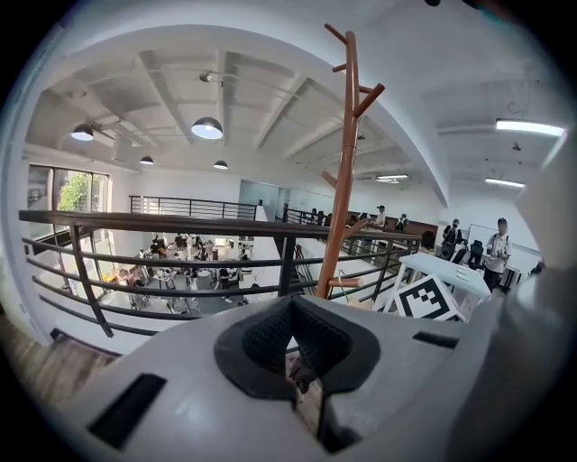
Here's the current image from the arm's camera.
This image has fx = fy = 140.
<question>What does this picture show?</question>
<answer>It is a wide-angle view past a gripper of a wooden coat stand beside a dark railing, overlooking a busy room below.</answer>
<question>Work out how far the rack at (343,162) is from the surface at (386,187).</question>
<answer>6.84 m</answer>
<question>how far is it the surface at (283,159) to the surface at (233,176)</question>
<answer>2.45 m</answer>
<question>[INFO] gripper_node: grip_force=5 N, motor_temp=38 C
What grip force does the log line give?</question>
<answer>The log line gives a grip force of 5 N.</answer>
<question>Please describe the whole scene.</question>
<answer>A gripper with dark fingers is at the bottom of the view, in front of a brown wooden stand with short pegs. Behind it, a dark railing overlooks a lower floor with people and desks, while more people stand on the right. The room has white walls, a white beamed ceiling, hanging lamps and a window on the left.</answer>
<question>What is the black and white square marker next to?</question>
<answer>A light-coloured table</answer>
